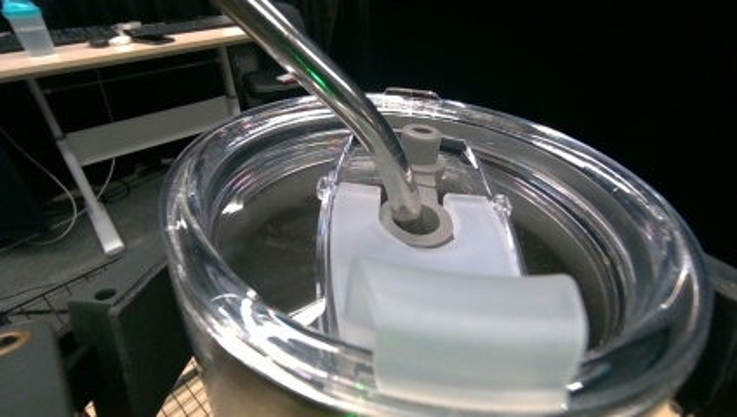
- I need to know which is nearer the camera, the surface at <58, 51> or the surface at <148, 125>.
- the surface at <58, 51>
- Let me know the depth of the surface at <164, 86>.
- 1.79m
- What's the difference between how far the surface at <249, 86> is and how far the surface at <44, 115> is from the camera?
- 0.59m
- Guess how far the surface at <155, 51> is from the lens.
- 1.30m
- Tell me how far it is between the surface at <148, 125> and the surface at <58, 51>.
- 0.53m
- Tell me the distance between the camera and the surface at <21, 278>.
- 1.43m
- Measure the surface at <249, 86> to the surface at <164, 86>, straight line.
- 0.43m
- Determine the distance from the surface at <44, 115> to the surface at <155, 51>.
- 0.60m
